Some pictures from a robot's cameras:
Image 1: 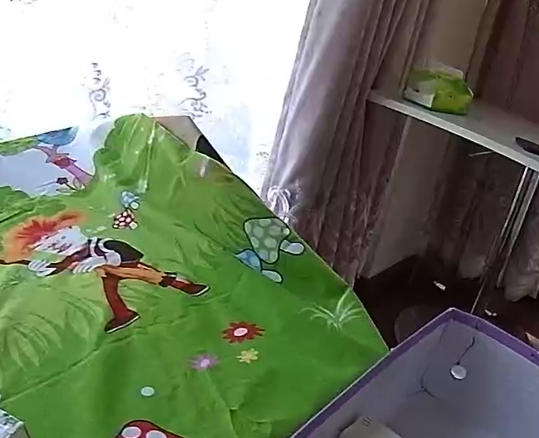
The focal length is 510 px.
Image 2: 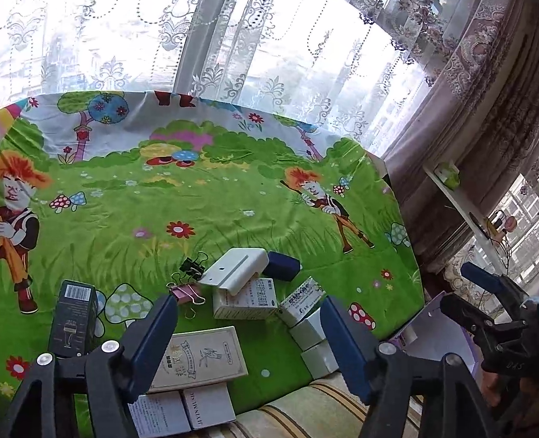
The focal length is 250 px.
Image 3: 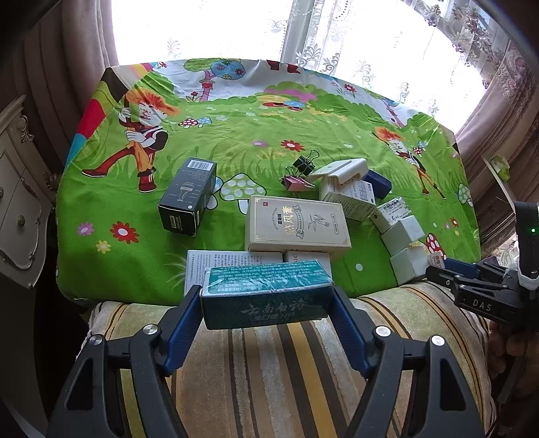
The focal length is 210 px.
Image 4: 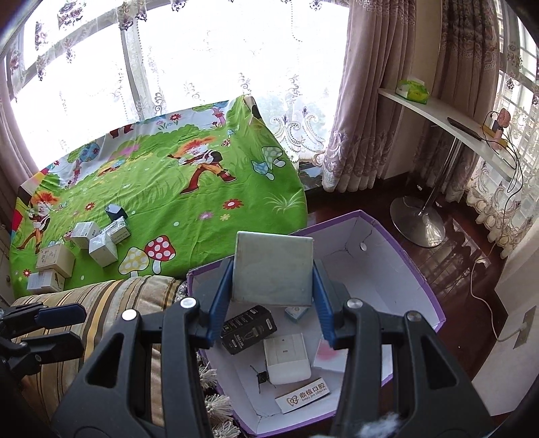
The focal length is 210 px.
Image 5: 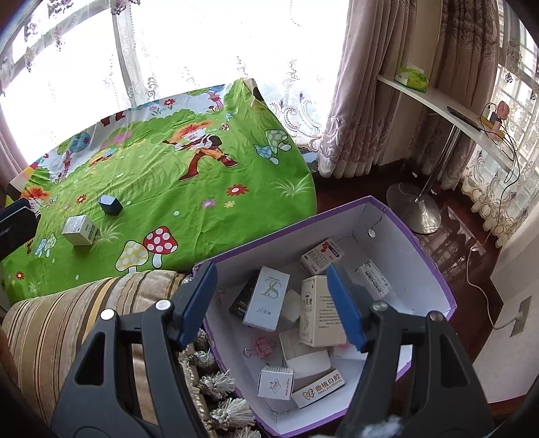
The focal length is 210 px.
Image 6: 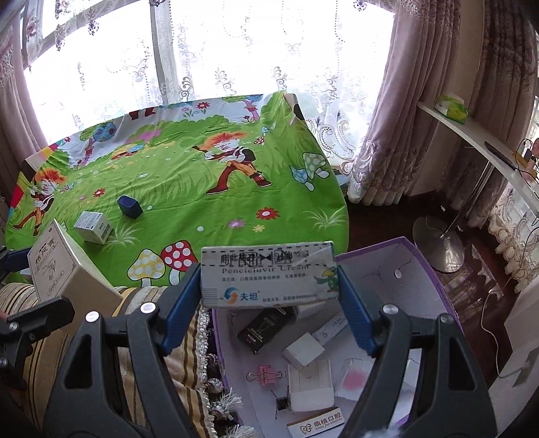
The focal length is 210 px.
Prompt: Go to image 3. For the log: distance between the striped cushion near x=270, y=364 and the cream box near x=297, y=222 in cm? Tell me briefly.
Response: About 12.2 cm apart.

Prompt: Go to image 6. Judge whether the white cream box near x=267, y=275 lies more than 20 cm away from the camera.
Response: no

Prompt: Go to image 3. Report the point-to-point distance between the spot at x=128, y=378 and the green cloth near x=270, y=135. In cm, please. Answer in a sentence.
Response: They're about 38.5 cm apart.

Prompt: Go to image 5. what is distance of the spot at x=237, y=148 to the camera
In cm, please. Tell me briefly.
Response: Maybe 43.4 cm.

